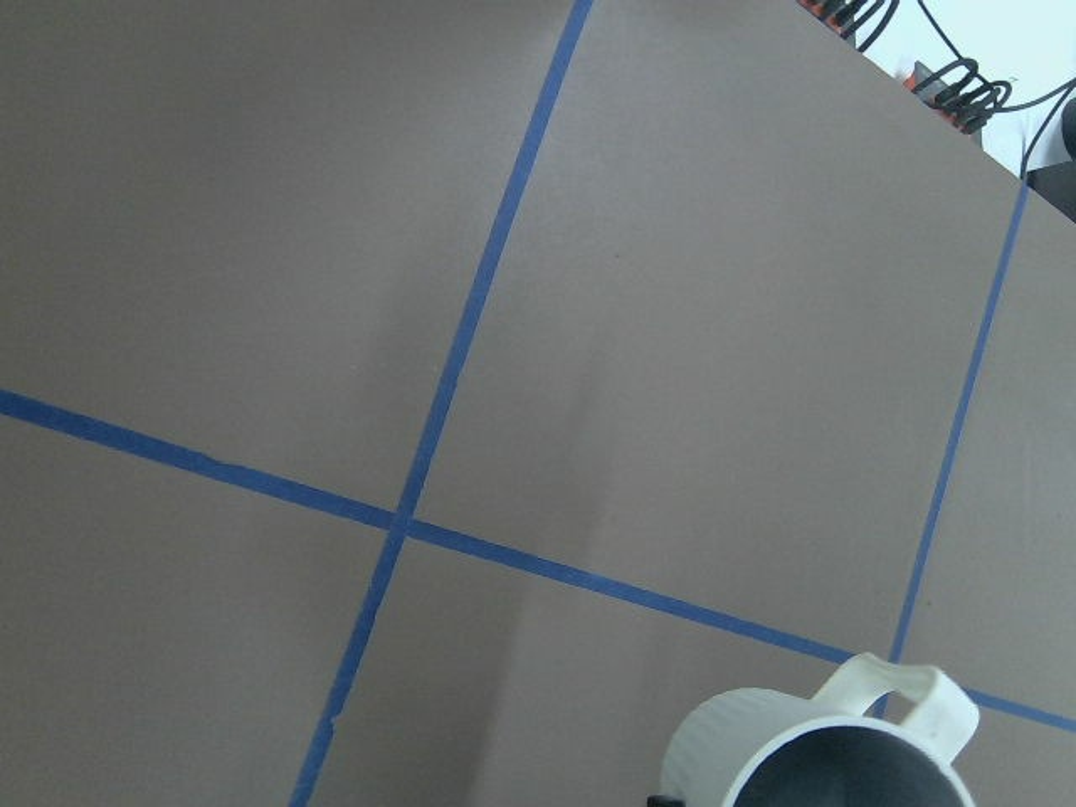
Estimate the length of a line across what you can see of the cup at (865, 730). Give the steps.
True span: about 10.6 cm
Opposite edges: (676, 730), (974, 730)
Apparent span = 974 - 676 = 298 px
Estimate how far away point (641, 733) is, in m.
0.48
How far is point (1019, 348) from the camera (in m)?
0.63
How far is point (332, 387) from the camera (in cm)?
39.2
